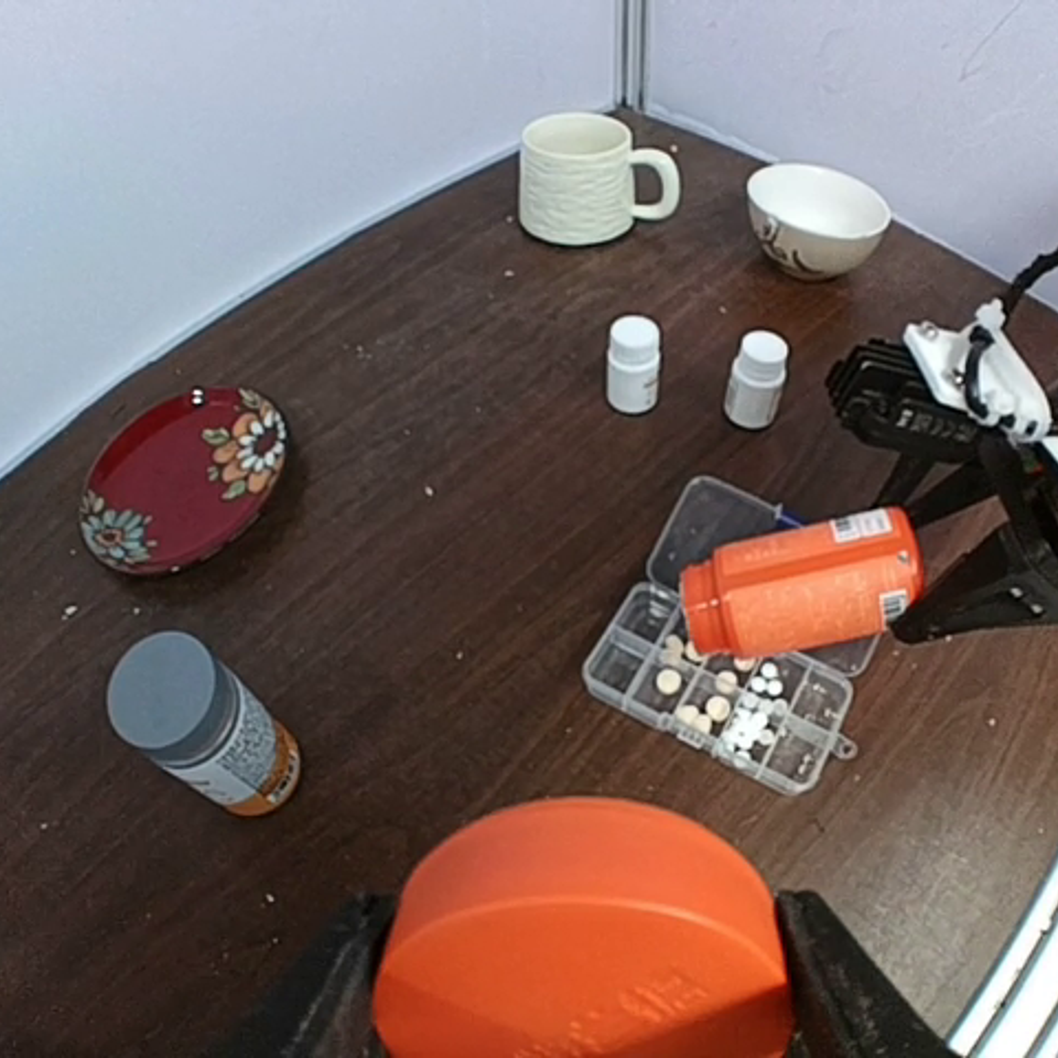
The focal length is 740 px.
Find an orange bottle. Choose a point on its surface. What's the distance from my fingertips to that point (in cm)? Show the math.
Where the fingertips would meet: at (581, 936), depth ≈ 9.3 cm
Orange bottle: at (829, 583), depth ≈ 29.1 cm
Ahead = object depth - fingertip depth = 29.1 - 9.3 = 19.8 cm
Right of the fingertips ≈ 10.3 cm
Down from the fingertips ≈ -4.0 cm
Total distance = sqrt(ahead^2 + right^2 + down^2) = sqrt(19.8^2 + 10.3^2 + (-4.0)^2) = 22.7 cm
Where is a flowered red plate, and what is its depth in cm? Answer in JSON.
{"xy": [192, 468], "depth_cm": 45.7}
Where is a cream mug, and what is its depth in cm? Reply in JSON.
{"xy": [576, 155], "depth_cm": 52.0}
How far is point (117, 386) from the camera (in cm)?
52.1
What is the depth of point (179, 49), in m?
0.415
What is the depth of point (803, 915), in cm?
8.3
